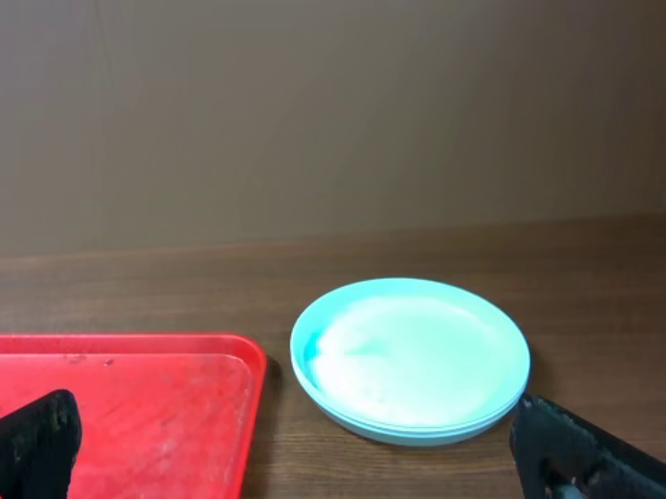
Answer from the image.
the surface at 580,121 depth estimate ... 57.8 centimetres
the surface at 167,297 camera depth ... 50.3 centimetres
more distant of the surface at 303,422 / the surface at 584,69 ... the surface at 584,69
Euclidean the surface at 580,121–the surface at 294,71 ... 35.7 centimetres
